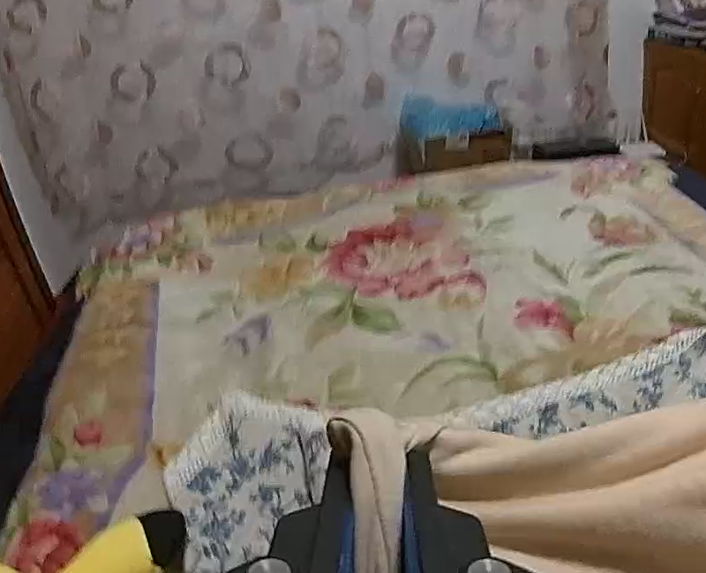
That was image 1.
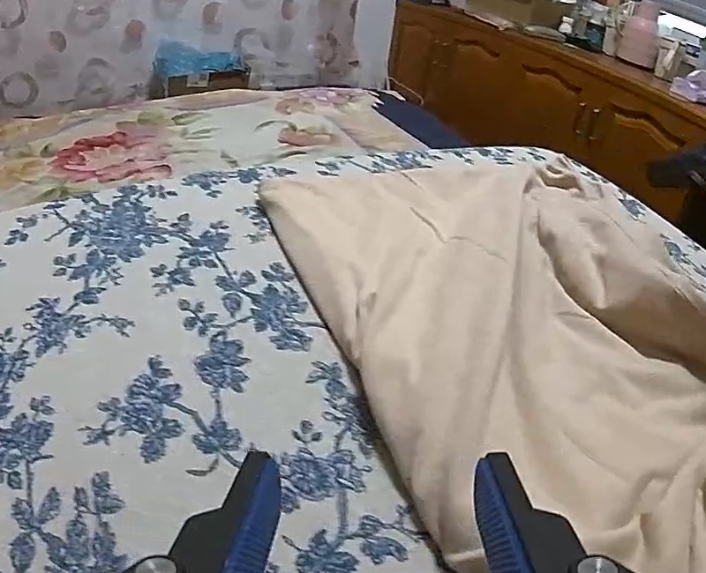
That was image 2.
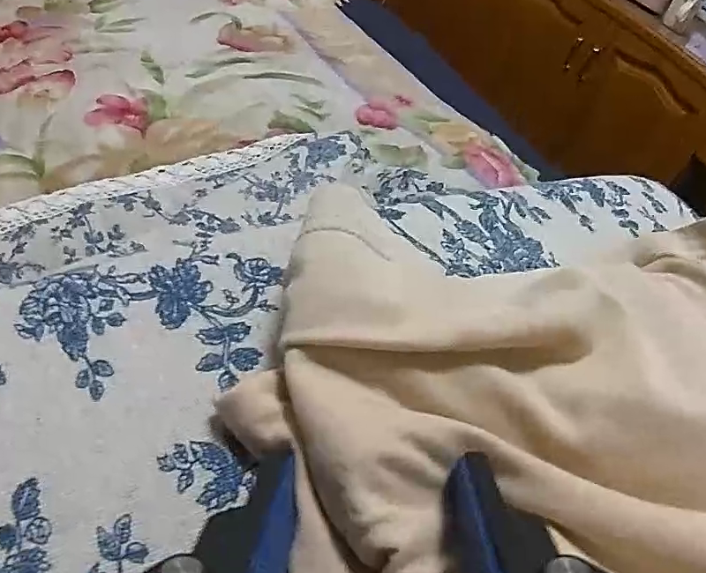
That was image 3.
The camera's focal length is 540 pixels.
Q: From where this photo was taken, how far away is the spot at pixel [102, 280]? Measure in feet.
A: 0.5 feet.
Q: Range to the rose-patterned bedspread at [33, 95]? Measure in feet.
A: 2.1 feet.
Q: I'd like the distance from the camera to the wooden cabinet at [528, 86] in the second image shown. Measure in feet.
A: 5.4 feet.
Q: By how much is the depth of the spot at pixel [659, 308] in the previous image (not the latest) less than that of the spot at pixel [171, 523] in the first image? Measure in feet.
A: 0.7 feet.
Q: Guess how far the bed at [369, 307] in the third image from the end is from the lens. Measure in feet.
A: 2.8 feet.
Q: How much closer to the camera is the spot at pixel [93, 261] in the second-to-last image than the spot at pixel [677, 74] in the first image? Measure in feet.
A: 4.6 feet.
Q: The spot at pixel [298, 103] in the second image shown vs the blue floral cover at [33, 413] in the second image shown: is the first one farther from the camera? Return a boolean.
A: True
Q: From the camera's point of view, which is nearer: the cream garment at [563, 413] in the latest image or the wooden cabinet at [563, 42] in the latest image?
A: The cream garment.
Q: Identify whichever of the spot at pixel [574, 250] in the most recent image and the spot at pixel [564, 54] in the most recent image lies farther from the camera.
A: The spot at pixel [564, 54] in the most recent image.
